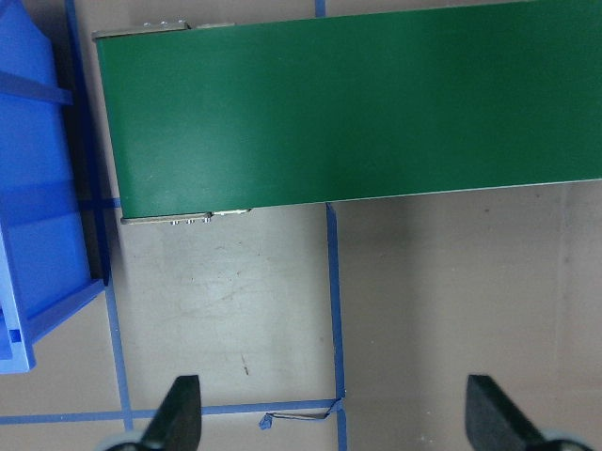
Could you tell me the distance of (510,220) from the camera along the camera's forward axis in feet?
1.484

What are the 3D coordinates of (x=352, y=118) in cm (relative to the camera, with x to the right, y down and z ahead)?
(4.1, -9.2, 36.9)

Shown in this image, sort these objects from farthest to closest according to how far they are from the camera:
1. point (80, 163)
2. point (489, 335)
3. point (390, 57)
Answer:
point (489, 335), point (80, 163), point (390, 57)

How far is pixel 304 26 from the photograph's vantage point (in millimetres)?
357

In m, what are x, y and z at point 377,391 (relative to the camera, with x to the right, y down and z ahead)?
(0.082, 0.183, 0.485)

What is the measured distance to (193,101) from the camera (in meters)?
0.367

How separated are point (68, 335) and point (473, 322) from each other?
17.32 inches

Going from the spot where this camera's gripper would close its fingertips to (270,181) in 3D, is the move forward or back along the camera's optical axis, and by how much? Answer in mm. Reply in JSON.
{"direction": "forward", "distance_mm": 216}

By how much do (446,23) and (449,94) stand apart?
2.21 inches

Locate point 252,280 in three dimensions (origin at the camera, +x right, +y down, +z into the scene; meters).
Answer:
(-0.054, 0.057, 0.463)

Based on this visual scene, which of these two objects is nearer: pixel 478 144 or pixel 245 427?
pixel 478 144

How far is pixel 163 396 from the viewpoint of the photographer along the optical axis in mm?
486

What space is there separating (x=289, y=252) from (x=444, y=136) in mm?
191

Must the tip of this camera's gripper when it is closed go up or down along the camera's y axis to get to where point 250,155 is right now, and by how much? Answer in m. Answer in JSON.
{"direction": "up", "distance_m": 0.119}

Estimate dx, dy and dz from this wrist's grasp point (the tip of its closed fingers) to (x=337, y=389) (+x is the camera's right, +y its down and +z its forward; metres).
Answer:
(0.025, 0.123, 0.324)

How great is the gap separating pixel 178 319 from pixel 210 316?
0.035 meters

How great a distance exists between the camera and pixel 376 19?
35.6 centimetres

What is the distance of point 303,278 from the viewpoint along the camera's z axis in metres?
0.463

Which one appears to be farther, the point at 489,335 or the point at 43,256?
the point at 489,335

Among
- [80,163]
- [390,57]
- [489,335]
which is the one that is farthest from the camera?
[489,335]

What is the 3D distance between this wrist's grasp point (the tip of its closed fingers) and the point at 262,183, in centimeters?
24.1

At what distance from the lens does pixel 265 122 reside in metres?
0.369

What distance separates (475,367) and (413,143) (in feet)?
0.883

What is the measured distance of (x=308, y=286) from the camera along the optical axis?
1.524 ft

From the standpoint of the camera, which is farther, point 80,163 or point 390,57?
point 80,163

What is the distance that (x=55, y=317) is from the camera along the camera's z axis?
1.209 feet

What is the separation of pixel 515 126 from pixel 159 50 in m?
0.305
